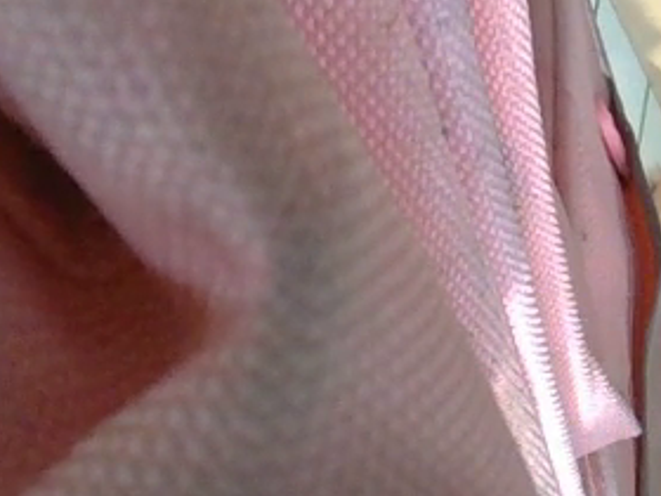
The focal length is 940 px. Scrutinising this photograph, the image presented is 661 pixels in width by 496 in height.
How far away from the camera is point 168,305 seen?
0.205 feet

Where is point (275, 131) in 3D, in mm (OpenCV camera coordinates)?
(-3, -7, 58)

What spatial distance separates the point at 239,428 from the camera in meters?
0.054

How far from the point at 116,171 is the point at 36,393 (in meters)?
0.014

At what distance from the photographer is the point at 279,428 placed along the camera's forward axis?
54 millimetres

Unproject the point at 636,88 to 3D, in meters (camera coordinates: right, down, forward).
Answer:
(0.195, -0.101, 0.593)

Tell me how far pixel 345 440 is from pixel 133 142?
0.022 meters

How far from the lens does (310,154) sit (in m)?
0.059

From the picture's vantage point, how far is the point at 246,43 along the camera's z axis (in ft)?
0.193

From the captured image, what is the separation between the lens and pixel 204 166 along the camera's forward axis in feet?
0.188

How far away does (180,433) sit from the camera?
0.176ft

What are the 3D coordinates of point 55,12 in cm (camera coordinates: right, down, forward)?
(-1.6, -1.3, 5.6)

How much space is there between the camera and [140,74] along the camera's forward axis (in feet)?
0.187

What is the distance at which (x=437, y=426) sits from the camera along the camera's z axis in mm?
58

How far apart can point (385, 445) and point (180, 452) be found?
0.040 feet
